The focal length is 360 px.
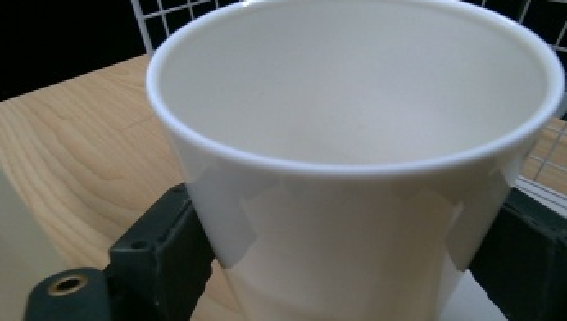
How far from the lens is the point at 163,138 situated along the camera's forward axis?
0.350 metres

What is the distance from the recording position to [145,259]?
66mm

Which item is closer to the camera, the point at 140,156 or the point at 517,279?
the point at 517,279

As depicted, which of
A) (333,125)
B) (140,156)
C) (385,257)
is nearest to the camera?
(385,257)

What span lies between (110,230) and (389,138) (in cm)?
22.8

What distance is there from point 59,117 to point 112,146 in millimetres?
93

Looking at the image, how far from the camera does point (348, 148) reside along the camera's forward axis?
0.116 m

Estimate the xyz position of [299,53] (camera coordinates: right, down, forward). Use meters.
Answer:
(0.004, -0.029, 0.098)

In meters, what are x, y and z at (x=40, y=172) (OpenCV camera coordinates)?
(-0.206, 0.011, 0.314)

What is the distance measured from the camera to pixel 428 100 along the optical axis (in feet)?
0.303

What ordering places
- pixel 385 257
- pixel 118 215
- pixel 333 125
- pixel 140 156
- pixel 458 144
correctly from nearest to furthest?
pixel 385 257
pixel 458 144
pixel 333 125
pixel 118 215
pixel 140 156

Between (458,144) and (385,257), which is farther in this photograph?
(458,144)

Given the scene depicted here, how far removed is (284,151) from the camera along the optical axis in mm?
112

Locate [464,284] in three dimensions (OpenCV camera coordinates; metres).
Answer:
(0.103, 0.070, 0.193)

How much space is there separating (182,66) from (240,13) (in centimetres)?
2.1

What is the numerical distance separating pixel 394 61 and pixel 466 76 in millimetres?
20

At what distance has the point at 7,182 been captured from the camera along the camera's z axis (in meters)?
0.181

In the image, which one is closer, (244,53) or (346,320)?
(346,320)

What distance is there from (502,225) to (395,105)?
0.043 meters

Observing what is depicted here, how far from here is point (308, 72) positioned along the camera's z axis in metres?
0.102

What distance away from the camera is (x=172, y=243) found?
7.1 centimetres

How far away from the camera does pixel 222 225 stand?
0.205ft

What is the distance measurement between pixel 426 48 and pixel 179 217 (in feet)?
0.235
